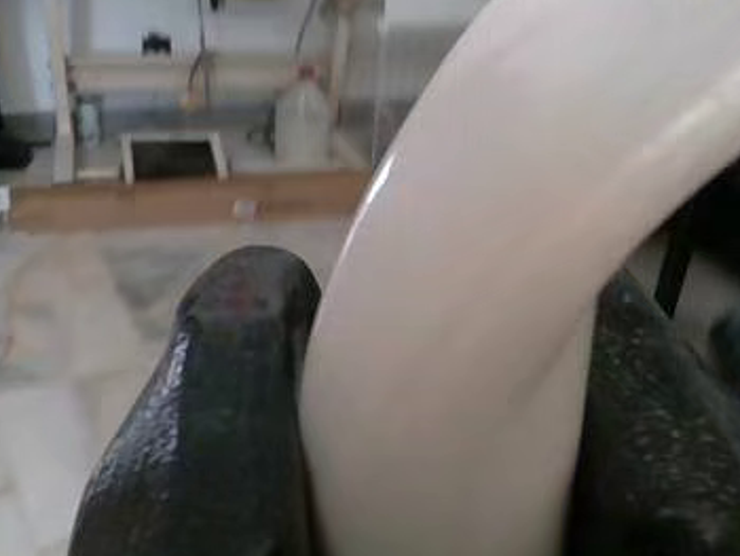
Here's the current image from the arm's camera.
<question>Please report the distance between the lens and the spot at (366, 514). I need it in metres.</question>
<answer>0.061 metres</answer>
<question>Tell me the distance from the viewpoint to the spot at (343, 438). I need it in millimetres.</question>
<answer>61 millimetres</answer>
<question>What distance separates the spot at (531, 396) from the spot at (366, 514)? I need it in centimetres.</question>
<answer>1.4 centimetres</answer>
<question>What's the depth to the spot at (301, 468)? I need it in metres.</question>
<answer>0.063 metres</answer>
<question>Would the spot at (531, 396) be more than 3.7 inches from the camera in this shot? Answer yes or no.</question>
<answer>No</answer>
